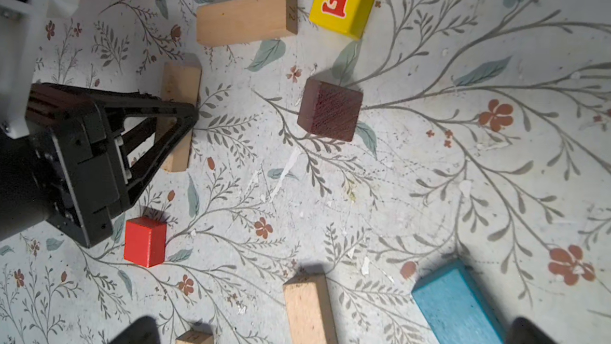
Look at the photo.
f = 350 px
Would a coin placed midway between the tan plank located at (307, 299) and the blue plank located at (449, 299) be on the left of the blue plank located at (449, 299) in the photo? -> yes
If a robot used the tan plank located at (307, 299)'s position as its estimate of where the red cube located at (145, 234) is, which way would that estimate be off in the image, left or right? -> right
To bring the blue plank located at (449, 299) to the middle of the view, should the viewport pan right or left? -> right
Would the blue plank located at (449, 299) need a longer hook than the red cube located at (145, 234) to pull it in to the camera? -> no
If this image were rotated 180 degrees, which side of the gripper would the red cube located at (145, 234) be on, left or right? -> right
